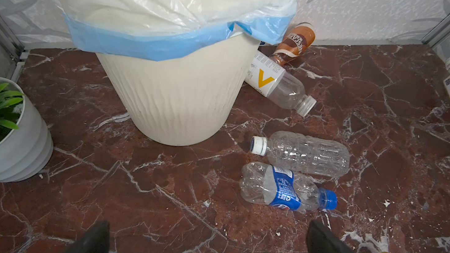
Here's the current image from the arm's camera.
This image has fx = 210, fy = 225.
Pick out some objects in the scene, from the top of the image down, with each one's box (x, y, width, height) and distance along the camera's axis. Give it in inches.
1. clear plastic bottle: [245, 51, 71, 66]; 16.4 in
2. clear plastic bottle: [251, 131, 99, 46]; 13.9 in
3. clear plastic bottle: [240, 162, 97, 51]; 12.7 in

